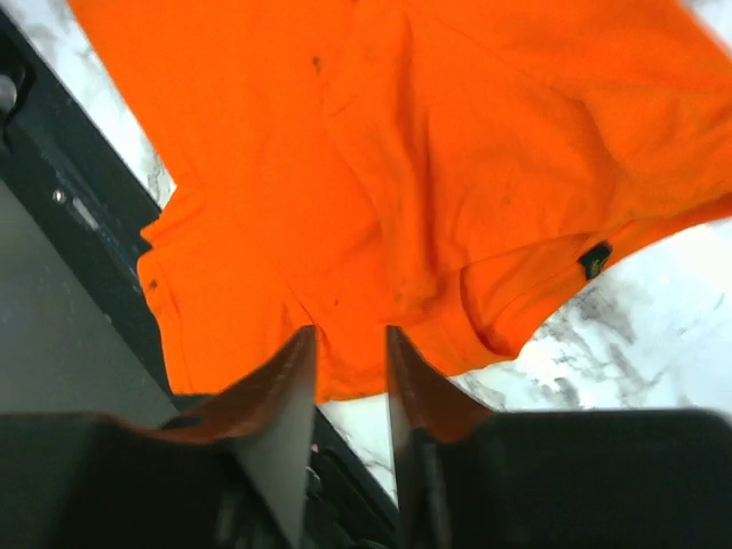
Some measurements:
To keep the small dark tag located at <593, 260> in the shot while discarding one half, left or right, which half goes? Left.
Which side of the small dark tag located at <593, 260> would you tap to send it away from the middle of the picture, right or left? Left.
